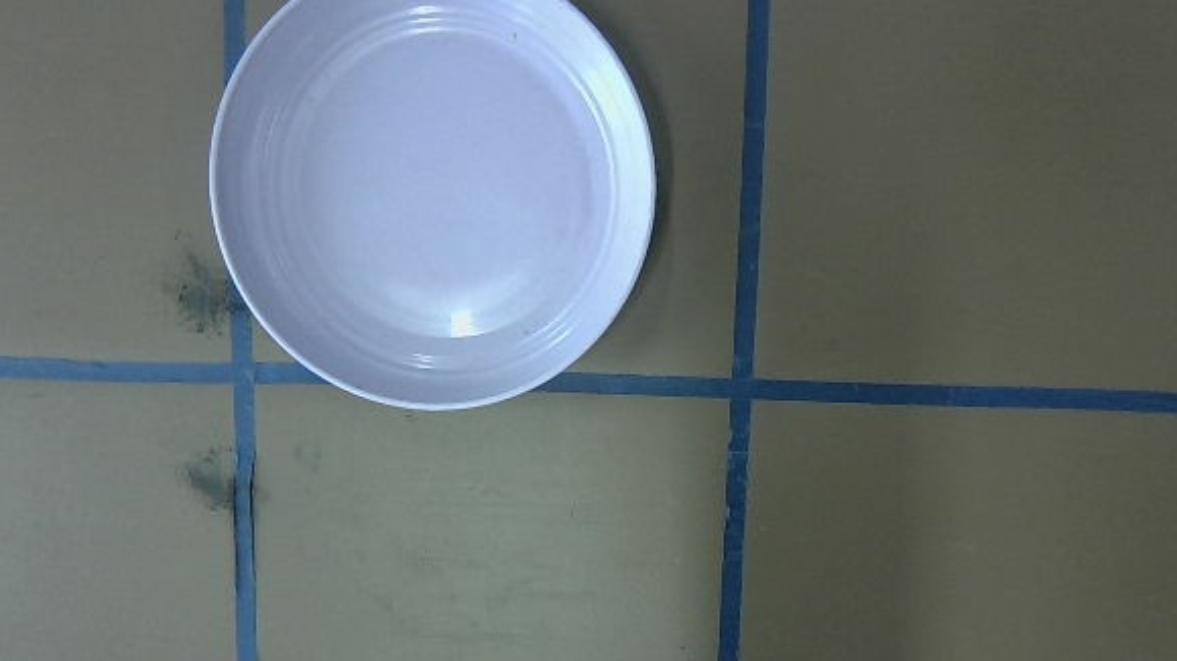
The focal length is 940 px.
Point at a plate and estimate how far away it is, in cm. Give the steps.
Location: (434, 184)
Edge pixels: (210, 179), (653, 179)
Span in pixels = 653 - 210 = 443 px
Actual span ≈ 19.7 cm
Distance from the camera = focal length * actual span / span in pixels = 940 * 19.7 / 443 = 41.8 cm
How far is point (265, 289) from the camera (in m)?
0.426
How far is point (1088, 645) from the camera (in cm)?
45.2
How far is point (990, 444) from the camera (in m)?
0.443
